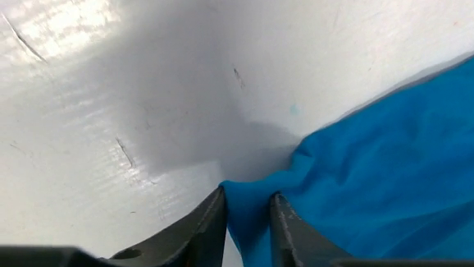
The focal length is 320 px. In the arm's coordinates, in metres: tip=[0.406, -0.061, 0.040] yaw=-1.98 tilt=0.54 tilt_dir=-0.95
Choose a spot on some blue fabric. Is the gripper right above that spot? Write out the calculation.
Blue fabric: at (416, 177)
Where the gripper would land: (241, 182)
Gap right in the picture ~ 0.115 m
Gap up in the picture ~ -0.016 m
Picture right, in the arm's axes = (cos(yaw), sin(yaw)) = (cos(-1.98), sin(-1.98)) = (-0.398, -0.917)
Picture up, in the arm's axes = (-sin(yaw), cos(yaw)) = (0.917, -0.398)
Move = gap right * picture right + gap up * picture up = 0.115 * (-0.398, -0.917) + (-0.016) * (0.917, -0.398) = (-0.060, -0.099) m
Goal = tip + move = (0.406, -0.061) + (-0.060, -0.099) = (0.346, -0.160) m
Length of the move = sqrt((-0.060)**2 + (-0.099)**2) = 0.116 m
Lined up (within 0.02 m)? 0.116 >= 0.02, so no
